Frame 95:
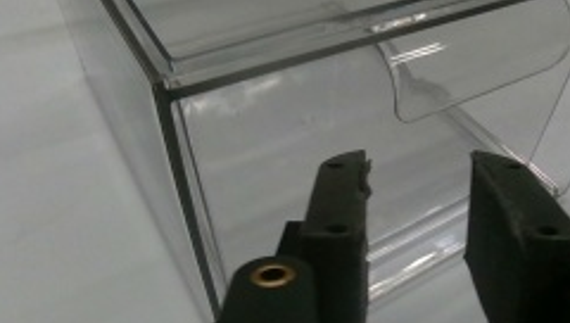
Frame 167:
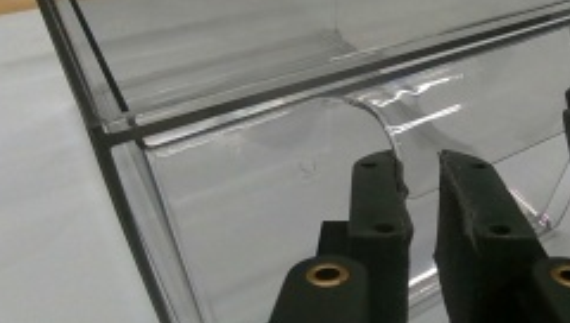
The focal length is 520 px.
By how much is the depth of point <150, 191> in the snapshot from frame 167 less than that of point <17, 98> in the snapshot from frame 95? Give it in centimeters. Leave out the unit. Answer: 18.2
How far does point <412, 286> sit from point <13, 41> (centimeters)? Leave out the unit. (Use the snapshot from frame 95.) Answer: 25.7
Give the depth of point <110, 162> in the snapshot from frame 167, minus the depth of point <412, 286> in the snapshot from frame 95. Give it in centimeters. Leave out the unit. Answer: -9.8
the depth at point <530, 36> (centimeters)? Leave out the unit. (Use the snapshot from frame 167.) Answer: 11.2
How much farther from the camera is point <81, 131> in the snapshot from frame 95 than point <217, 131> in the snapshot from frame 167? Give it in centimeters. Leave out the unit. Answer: 16.6
